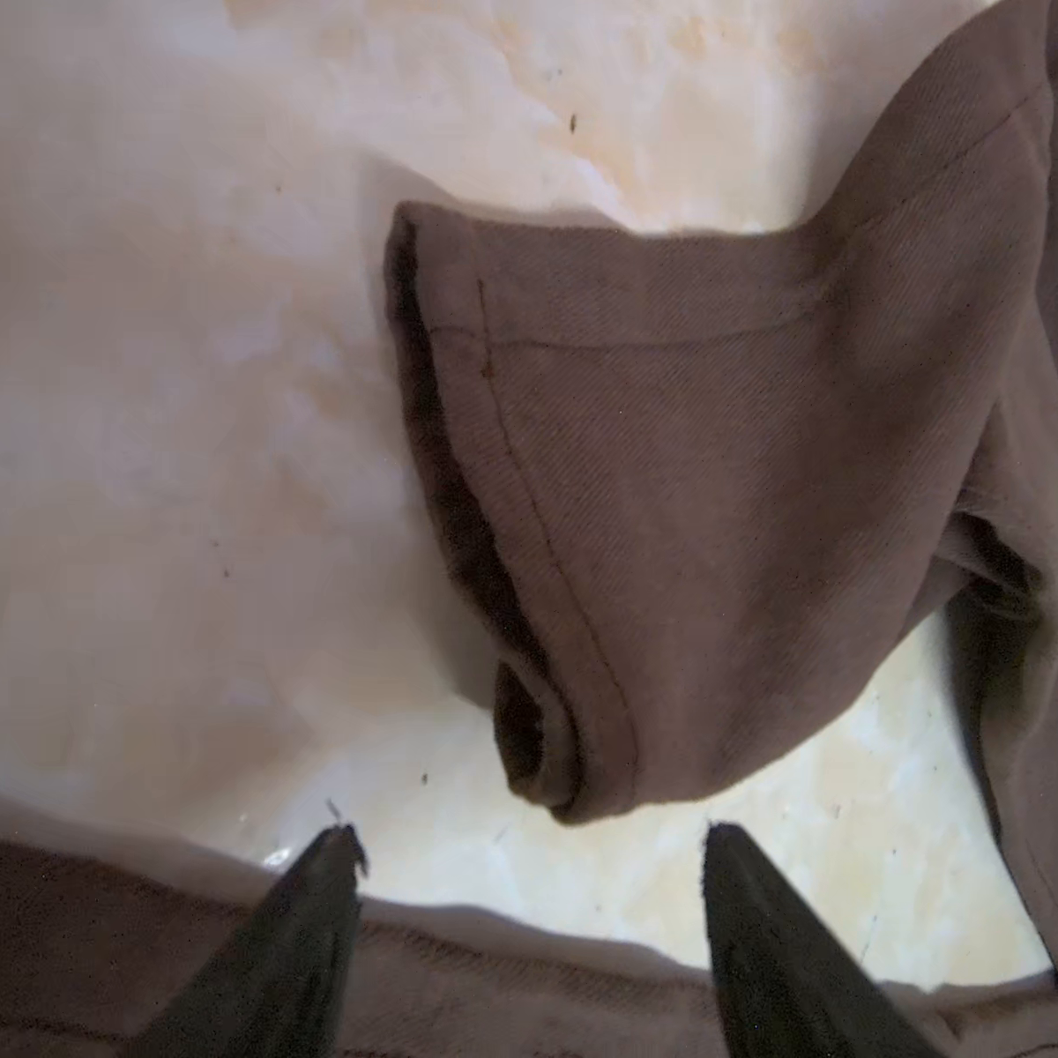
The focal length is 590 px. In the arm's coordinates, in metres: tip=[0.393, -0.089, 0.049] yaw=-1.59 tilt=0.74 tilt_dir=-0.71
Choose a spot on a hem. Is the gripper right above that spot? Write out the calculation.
Hem: at (494, 478)
Going straight down, the gripper lands at: (443, 789)
Error right in the picture ~ 0.005 m
Error up in the picture ~ 0.061 m
Picture right, in the arm's axes = (cos(yaw), sin(yaw)) = (cos(-1.59), sin(-1.59)) = (-0.019, -1.000)
Picture up, in the arm's axes = (-sin(yaw), cos(yaw)) = (1.000, -0.019)
Move = error right * picture right + error up * picture up = 0.005 * (-0.019, -1.000) + 0.061 * (1.000, -0.019) = (0.061, -0.006) m
Target = tip + move = (0.393, -0.089) + (0.061, -0.006) = (0.454, -0.095) m
Length of the move = sqrt(0.061**2 + (-0.006)**2) = 0.061 m
Lined up (within 0.02 m)? 0.061 >= 0.02, so no
